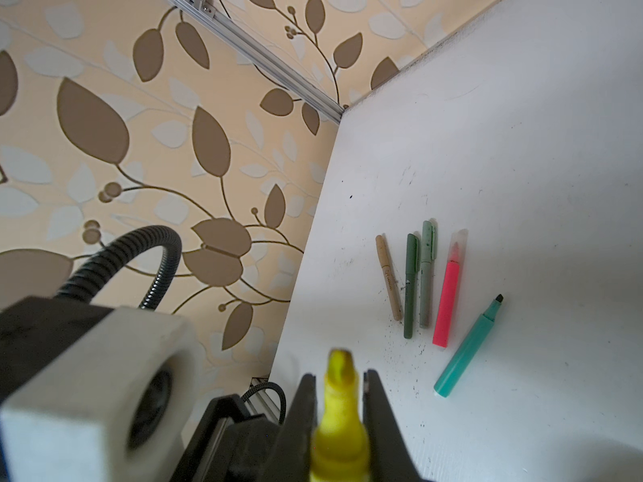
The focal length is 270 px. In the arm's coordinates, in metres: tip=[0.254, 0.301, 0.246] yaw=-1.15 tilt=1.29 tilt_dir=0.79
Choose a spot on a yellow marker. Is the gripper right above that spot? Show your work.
Yellow marker: pixel (339, 434)
Where the gripper would land: (335, 388)
Error right in the image ≈ 0.020 m
Error up in the image ≈ -0.013 m
Image right, in the arm's axes = (cos(yaw), sin(yaw)) = (cos(-1.15), sin(-1.15)) = (0.408, -0.913)
Image up, in the arm's axes = (-sin(yaw), cos(yaw)) = (0.913, 0.408)
Move = error right · image right + error up · image up = 0.020 · (0.408, -0.913) + (-0.013) · (0.913, 0.408) = (-0.004, -0.024) m
Target = tip + move = (0.254, 0.301) + (-0.004, -0.024) = (0.250, 0.277) m
Length of the move = √((-0.004)² + (-0.024)²) = 0.024 m
Lined up (within 0.02 m)? 0.024 ≥ 0.02, so no
